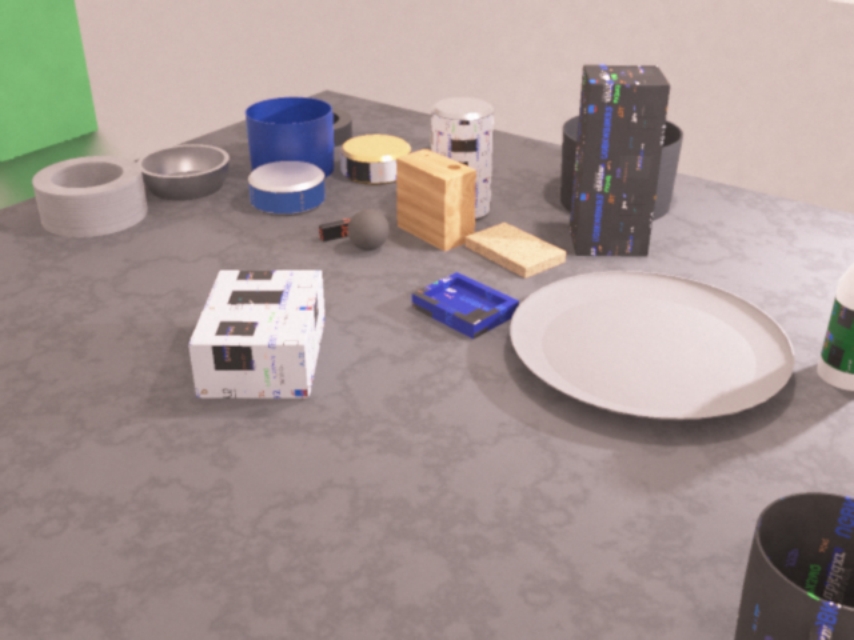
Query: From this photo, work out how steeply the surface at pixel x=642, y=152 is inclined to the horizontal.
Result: 90°
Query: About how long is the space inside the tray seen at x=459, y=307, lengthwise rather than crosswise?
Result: 6.4 cm
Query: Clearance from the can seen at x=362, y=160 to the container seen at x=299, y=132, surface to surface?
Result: 1.0 cm
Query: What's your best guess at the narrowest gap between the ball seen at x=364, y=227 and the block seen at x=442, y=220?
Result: 3.5 cm
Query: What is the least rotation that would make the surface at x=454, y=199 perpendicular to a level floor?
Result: 0°
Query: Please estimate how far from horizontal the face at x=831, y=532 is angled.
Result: 89°
